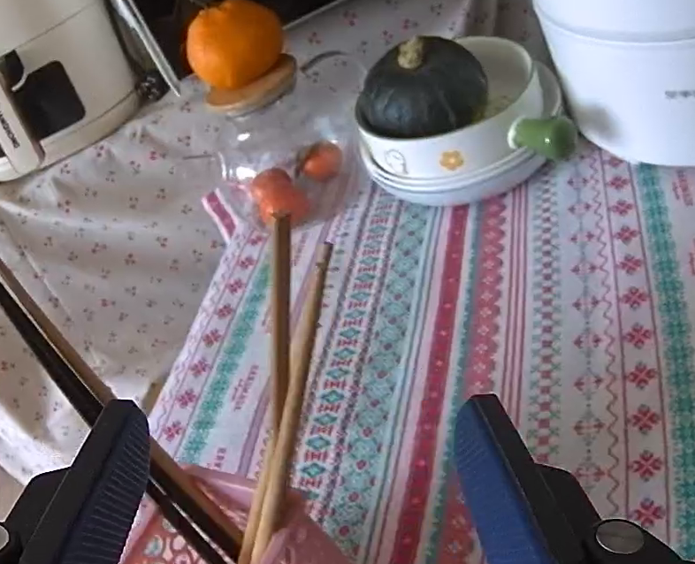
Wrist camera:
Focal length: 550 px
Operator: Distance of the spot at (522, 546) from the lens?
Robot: roughly 0.084 metres
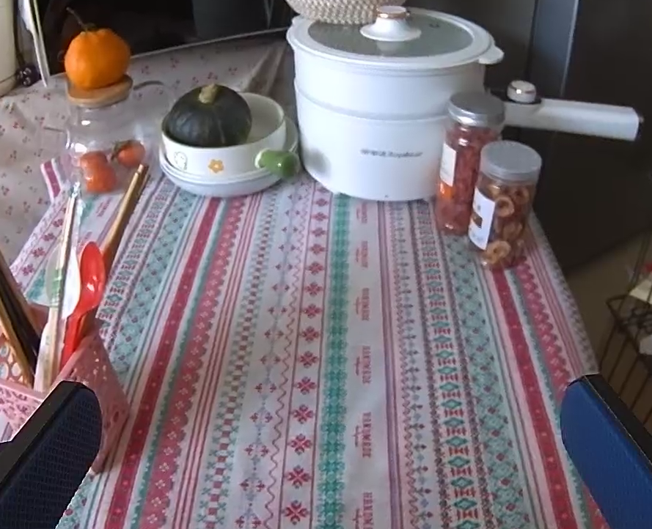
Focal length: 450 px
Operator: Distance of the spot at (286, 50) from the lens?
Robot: roughly 0.839 metres
